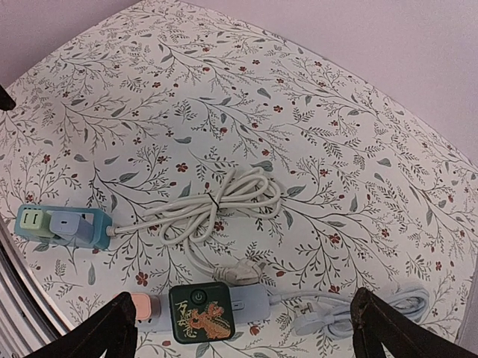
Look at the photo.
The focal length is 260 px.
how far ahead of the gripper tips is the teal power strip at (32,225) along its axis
124 mm
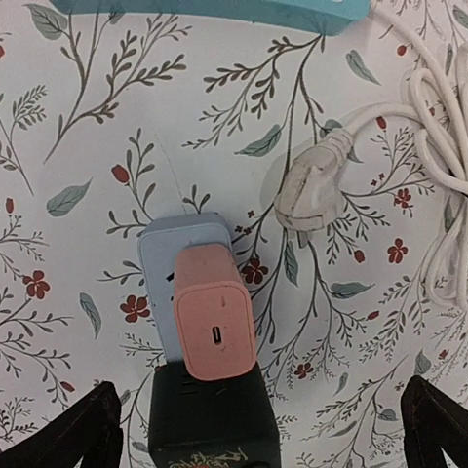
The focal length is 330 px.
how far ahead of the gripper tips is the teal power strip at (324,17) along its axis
101 mm
